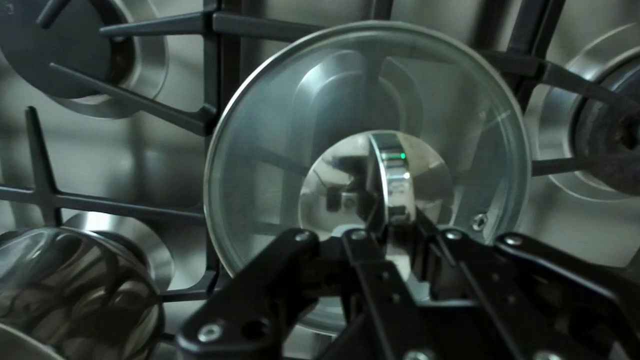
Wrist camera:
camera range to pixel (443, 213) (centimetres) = 19.9
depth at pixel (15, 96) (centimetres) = 33.0
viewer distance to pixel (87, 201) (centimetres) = 29.1
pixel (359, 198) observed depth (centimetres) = 18.3
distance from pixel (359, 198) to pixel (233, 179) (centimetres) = 7.0
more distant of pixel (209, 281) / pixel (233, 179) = pixel (209, 281)
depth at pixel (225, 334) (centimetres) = 8.4
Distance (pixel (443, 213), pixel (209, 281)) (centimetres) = 22.7
